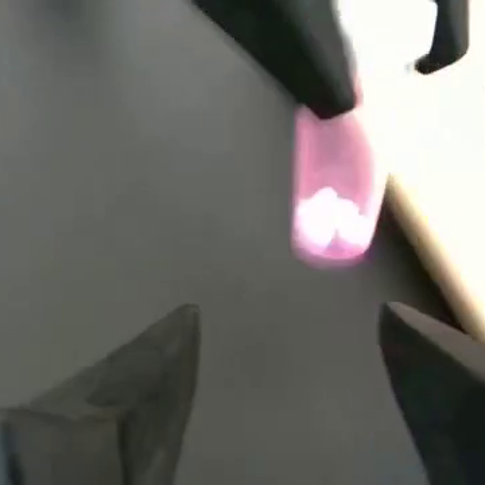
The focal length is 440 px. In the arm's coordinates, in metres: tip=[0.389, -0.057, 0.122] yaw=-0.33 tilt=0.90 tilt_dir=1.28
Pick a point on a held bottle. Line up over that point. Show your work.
Held bottle: pixel (332, 196)
Going straight down, the gripper lands at: (280, 412)
Offset right in the picture ≈ 0.011 m
Offset up in the picture ≈ 0.027 m
Picture right, in the arm's axes = (cos(yaw), sin(yaw)) = (cos(-0.33), sin(-0.33)) = (0.946, -0.324)
Picture up, in the arm's axes = (-sin(yaw), cos(yaw)) = (0.324, 0.946)
Move = offset right · picture right + offset up · picture up = 0.011 · (0.946, -0.324) + 0.027 · (0.324, 0.946) = (0.019, 0.022) m
New position = tip + move = (0.389, -0.057) + (0.019, 0.022) = (0.408, -0.035) m
Length of the move = √(0.019² + 0.022²) = 0.029 m
Lined up already (within 0.02 m)? 0.029 ≥ 0.02, so no
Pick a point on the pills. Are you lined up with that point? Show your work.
Pills: pixel (332, 231)
Going straight down, the gripper lands at: (280, 412)
Offset right in the picture ≈ 0.012 m
Offset up in the picture ≈ 0.023 m
Picture right, in the arm's axes = (cos(yaw), sin(yaw)) = (cos(-0.33), sin(-0.33)) = (0.946, -0.324)
Picture up, in the arm's axes = (-sin(yaw), cos(yaw)) = (0.324, 0.946)
Move = offset right · picture right + offset up · picture up = 0.012 · (0.946, -0.324) + 0.023 · (0.324, 0.946) = (0.019, 0.018) m
New position = tip + move = (0.389, -0.057) + (0.019, 0.018) = (0.408, -0.039) m
Length of the move = √(0.019² + 0.018²) = 0.026 m
Lined up (within 0.02 m)? 0.026 ≥ 0.02, so no
